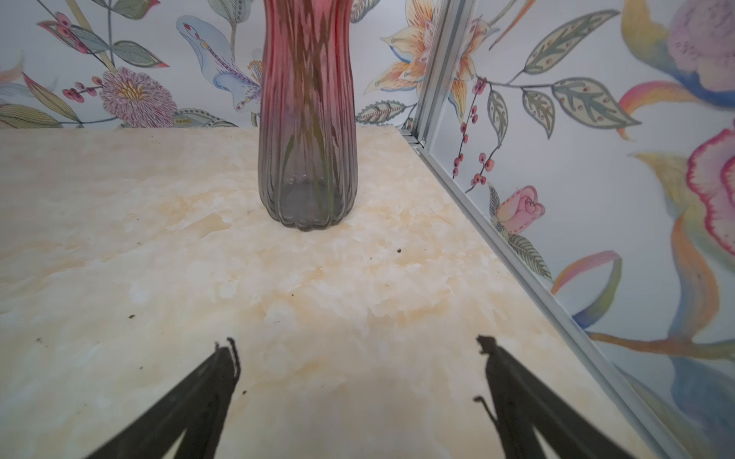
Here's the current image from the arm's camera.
(1) Estimate how far from the lens the spot at [238, 171] is. (in centimeters) Reply in plain English.
Solution: The distance from the camera to the spot at [238, 171] comes out to 32.8 cm.
(2) Let me know the depth of the spot at [572, 266]. (in centimeters) Reply in plain English.
Solution: The distance between the lens and the spot at [572, 266] is 29.4 cm.
(3) Are the camera and the spot at [545, 393] less than 10 cm apart?
Solution: yes
